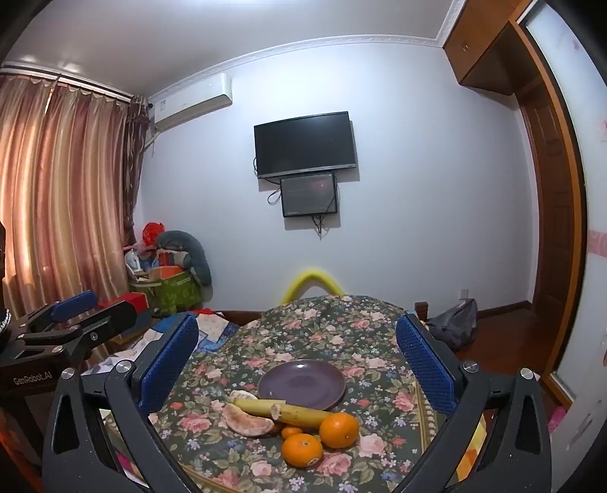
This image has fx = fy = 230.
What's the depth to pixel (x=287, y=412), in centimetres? It's about 32 cm away.
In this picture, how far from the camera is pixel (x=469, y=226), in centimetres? Roughly 146 cm.
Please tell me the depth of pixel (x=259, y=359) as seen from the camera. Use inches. Close to 24 in.
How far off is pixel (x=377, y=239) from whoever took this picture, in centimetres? It's 163 cm away.
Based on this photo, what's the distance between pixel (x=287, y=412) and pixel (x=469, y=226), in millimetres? Approximately 1837 mm.
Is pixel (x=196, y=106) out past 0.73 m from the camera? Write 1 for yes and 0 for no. 1
